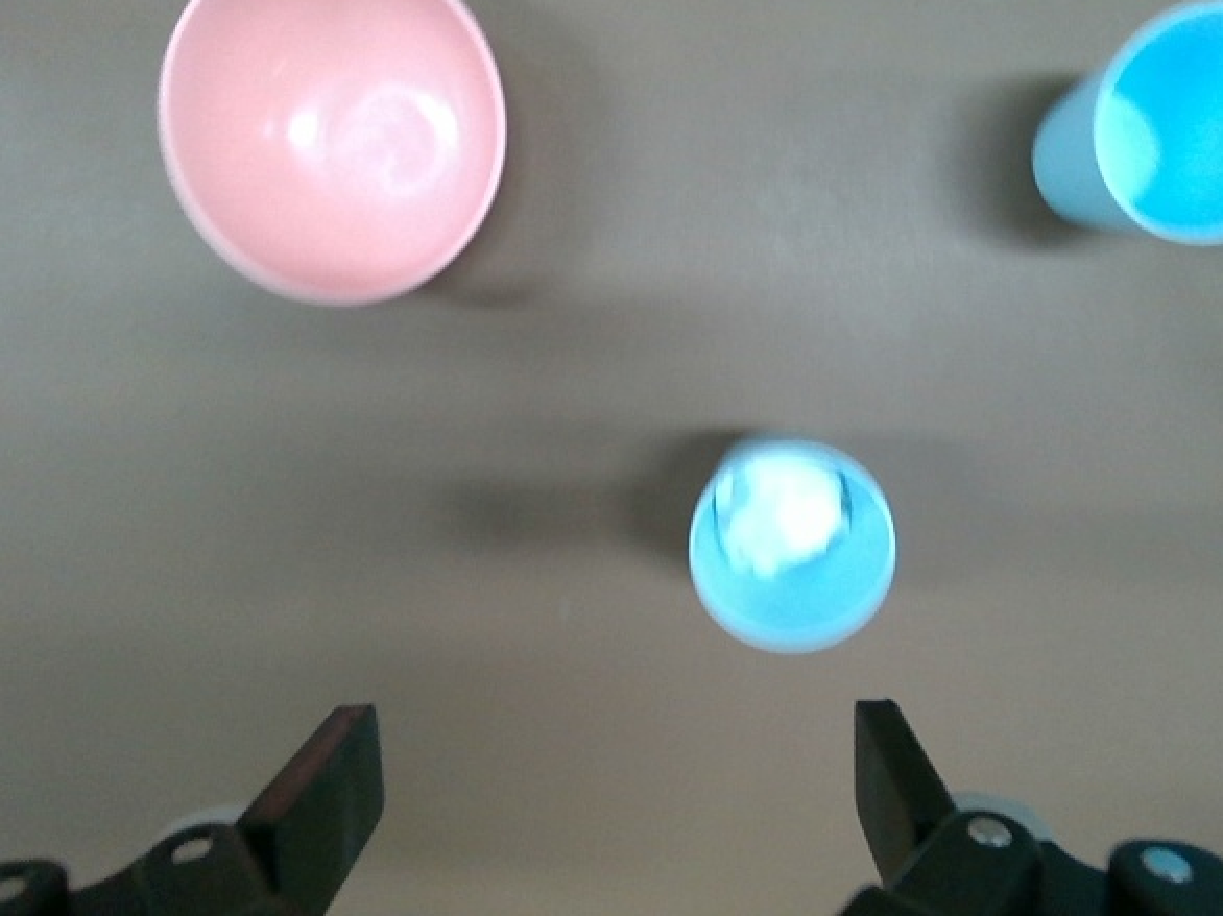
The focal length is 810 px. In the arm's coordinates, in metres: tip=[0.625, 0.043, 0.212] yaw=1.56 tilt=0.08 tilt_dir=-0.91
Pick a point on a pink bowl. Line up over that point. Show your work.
Pink bowl: at (330, 103)
Spot straight below the gripper: (674, 468)
Offset right in the image: about -0.143 m
Offset up in the image: about 0.163 m
Image right, in the arm's axes = (cos(yaw), sin(yaw)) = (cos(1.56), sin(1.56)) = (0.011, 1.000)
Image up, in the arm's axes = (-sin(yaw), cos(yaw)) = (-1.000, 0.011)
Move = offset right * image right + offset up * image up = -0.143 * (0.011, 1.000) + 0.163 * (-1.000, 0.011) = (-0.165, -0.141) m
Goal = tip + move = (0.625, 0.043) + (-0.165, -0.141) = (0.460, -0.098) m
Length of the move = sqrt((-0.165)^2 + (-0.141)^2) = 0.217 m
Lined up to begin with (within 0.02 m)? 0.217 >= 0.02, so no
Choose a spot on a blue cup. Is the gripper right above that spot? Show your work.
Blue cup: at (789, 549)
Spot straight below the gripper: (674, 468)
Offset right in the image: about 0.051 m
Offset up in the image: about -0.029 m
Image right, in the arm's axes = (cos(yaw), sin(yaw)) = (cos(1.56), sin(1.56)) = (0.011, 1.000)
Image up, in the arm's axes = (-sin(yaw), cos(yaw)) = (-1.000, 0.011)
Move = offset right * image right + offset up * image up = 0.051 * (0.011, 1.000) + (-0.029) * (-1.000, 0.011) = (0.030, 0.051) m
Goal = tip + move = (0.625, 0.043) + (0.030, 0.051) = (0.655, 0.094) m
Length of the move = sqrt(0.030^2 + 0.051^2) = 0.059 m
Lined up (within 0.02 m)? 0.059 >= 0.02, so no
